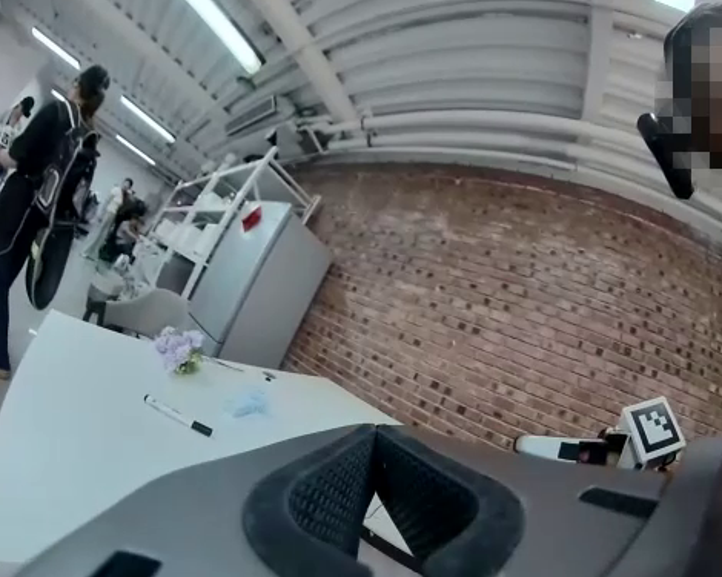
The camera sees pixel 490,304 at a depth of 1.18 meters.
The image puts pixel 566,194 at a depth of 1.20 meters.
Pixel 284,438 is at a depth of 0.47 meters.
